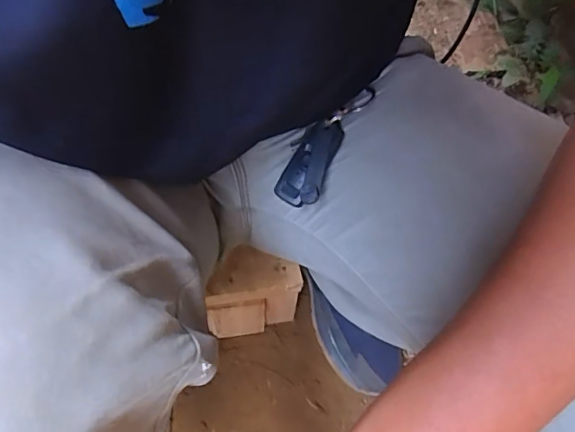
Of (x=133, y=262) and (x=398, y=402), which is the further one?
(x=133, y=262)

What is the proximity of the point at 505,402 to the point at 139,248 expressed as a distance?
0.20m

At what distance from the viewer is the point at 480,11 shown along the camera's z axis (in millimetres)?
984

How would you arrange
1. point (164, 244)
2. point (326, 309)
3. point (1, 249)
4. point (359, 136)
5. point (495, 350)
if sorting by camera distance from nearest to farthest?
point (495, 350) < point (1, 249) < point (164, 244) < point (359, 136) < point (326, 309)

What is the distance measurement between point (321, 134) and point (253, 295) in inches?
8.72

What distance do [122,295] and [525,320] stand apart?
0.18m

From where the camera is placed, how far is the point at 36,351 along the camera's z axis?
20.2 cm

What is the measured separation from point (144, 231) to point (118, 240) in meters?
0.03

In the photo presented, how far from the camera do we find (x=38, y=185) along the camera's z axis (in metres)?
0.27

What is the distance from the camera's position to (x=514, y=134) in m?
0.34

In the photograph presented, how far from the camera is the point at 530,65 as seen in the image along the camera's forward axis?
925 mm

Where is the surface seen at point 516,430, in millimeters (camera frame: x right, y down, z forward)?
(91, 85, 194)

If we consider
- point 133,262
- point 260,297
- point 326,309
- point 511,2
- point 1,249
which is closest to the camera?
point 1,249

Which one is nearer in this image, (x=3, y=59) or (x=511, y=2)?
(x=3, y=59)

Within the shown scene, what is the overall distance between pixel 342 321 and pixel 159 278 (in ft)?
1.24

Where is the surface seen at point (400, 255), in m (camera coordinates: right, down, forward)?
(0.081, 0.028, 0.353)

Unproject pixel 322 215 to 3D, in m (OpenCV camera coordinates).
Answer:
(0.029, 0.000, 0.398)

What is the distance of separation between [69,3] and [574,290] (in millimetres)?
219

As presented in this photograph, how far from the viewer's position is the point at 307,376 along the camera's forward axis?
629 millimetres

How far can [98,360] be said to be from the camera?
0.22m

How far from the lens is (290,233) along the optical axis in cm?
43.6

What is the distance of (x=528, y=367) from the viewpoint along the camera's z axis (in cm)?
19.0

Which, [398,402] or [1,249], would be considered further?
[1,249]
